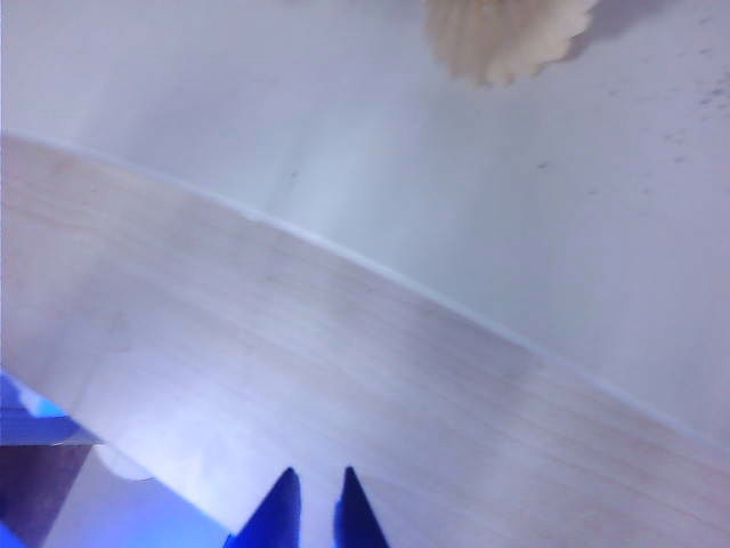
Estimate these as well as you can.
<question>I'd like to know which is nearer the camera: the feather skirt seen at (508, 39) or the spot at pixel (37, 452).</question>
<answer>feather skirt seen at (508, 39)</answer>
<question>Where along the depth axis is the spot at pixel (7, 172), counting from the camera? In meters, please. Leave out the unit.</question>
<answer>0.42</answer>
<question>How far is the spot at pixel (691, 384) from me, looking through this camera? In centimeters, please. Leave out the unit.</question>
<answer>16</answer>
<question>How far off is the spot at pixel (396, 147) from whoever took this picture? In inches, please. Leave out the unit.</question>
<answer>9</answer>
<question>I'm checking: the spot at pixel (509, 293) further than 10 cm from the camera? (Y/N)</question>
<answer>Y.</answer>
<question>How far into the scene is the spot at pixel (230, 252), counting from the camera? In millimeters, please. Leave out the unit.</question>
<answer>315</answer>
